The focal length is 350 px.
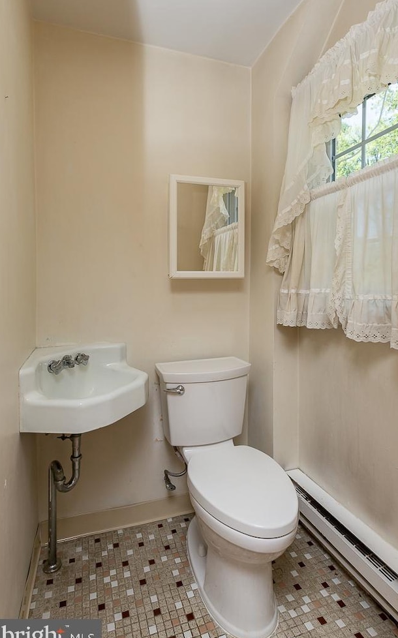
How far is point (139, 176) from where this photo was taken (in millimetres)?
1656

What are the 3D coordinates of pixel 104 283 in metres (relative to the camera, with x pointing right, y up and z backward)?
(-0.43, 0.16, -1.63)

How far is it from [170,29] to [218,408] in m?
1.69

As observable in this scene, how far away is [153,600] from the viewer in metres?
1.30

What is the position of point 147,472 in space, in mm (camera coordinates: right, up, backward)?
(-257, -762, -1743)

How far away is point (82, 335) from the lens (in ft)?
5.24

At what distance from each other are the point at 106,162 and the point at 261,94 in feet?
2.74

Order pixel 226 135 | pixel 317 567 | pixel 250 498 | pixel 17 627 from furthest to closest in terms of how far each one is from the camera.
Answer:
pixel 226 135
pixel 317 567
pixel 250 498
pixel 17 627

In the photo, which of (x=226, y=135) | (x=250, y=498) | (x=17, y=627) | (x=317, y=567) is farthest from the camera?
(x=226, y=135)

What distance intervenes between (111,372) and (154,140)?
3.61 feet

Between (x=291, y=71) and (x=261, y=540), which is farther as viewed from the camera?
(x=291, y=71)

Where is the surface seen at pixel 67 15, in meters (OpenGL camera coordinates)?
(-0.55, 1.26, -1.48)

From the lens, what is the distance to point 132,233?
5.44 feet

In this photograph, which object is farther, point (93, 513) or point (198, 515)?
point (93, 513)

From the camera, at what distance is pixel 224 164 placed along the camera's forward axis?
70.7 inches

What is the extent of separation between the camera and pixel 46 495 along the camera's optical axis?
1.58 meters

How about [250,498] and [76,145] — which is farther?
[76,145]

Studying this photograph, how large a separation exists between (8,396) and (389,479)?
1.28 m

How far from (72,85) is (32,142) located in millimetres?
328

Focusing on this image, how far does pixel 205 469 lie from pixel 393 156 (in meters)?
1.25

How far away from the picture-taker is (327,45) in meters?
1.51

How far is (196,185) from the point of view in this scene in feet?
5.42

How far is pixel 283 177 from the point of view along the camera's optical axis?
1.58 m
